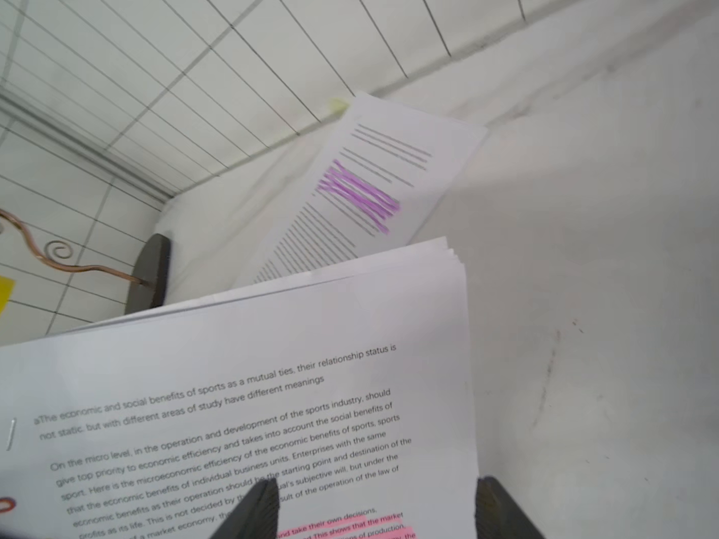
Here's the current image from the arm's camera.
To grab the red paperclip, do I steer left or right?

left

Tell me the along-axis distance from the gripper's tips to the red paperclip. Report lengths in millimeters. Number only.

28

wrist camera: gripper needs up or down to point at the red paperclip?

down

